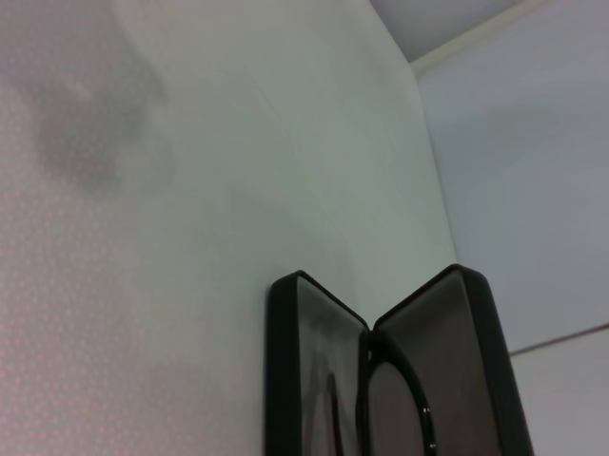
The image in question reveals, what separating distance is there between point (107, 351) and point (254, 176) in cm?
12.0

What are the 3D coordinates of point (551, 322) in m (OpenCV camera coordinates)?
(0.184, 0.071, 0.444)

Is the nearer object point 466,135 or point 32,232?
point 32,232

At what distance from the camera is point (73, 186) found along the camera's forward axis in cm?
16.9

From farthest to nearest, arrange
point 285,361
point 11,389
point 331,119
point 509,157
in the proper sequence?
point 509,157 → point 331,119 → point 285,361 → point 11,389

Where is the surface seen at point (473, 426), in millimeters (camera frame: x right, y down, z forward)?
(57, 69, 205)

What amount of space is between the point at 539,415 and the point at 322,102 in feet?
0.915

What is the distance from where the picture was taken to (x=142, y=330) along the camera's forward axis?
6.78 inches

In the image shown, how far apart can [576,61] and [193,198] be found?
0.453 meters

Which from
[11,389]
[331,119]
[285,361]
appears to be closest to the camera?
[11,389]

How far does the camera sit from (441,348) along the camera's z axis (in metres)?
0.233

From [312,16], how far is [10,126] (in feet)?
0.987

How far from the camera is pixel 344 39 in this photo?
46.6cm

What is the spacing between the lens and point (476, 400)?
0.206m

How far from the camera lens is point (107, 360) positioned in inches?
6.23

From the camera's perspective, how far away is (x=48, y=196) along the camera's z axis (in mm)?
160

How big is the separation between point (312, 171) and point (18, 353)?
201 millimetres

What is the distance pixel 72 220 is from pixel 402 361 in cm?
15.2

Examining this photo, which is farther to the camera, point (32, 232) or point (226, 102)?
point (226, 102)

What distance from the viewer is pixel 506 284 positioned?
1.556 ft

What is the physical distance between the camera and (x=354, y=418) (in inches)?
9.12

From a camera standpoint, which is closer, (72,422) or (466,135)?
(72,422)

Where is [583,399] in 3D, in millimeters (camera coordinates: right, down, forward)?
(195, 122, 417)
